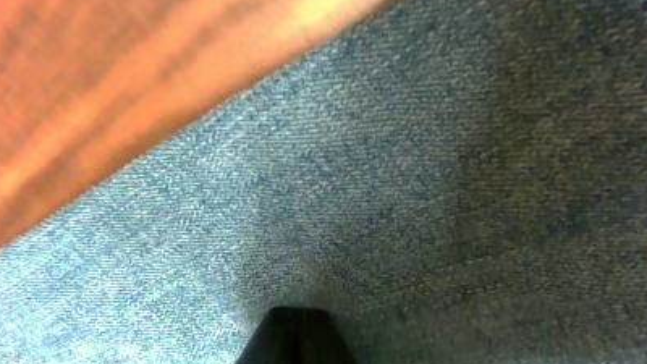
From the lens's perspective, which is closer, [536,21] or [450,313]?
[536,21]

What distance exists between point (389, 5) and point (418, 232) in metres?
0.035

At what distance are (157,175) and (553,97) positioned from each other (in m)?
0.068

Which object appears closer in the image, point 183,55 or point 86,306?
point 183,55

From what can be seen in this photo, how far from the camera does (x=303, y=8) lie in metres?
0.077

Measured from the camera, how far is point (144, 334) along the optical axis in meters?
0.114

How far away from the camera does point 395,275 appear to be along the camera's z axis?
9.0 cm

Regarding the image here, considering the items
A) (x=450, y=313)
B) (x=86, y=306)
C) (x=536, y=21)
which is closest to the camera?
(x=536, y=21)

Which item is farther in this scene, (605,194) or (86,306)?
(86,306)

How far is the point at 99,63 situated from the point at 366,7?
50 millimetres

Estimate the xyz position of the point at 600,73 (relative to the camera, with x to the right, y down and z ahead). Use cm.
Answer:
(3.6, -1.4, 6.9)

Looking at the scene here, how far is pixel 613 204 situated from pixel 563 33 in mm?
25

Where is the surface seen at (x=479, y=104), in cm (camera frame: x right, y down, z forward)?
(2.2, -1.1, 7.5)

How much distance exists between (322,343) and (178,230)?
3.8 centimetres

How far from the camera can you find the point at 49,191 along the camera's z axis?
0.107 m

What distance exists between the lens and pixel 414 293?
0.090m

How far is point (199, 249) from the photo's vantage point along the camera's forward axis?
100 mm

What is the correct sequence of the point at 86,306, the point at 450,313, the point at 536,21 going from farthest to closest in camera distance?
the point at 86,306, the point at 450,313, the point at 536,21

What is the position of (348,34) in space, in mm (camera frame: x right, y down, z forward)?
(4, -22, 76)

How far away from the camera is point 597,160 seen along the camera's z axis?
0.239ft

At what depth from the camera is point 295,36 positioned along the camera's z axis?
0.079 meters

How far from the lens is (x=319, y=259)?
0.093 meters

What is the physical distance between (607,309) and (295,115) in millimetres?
55
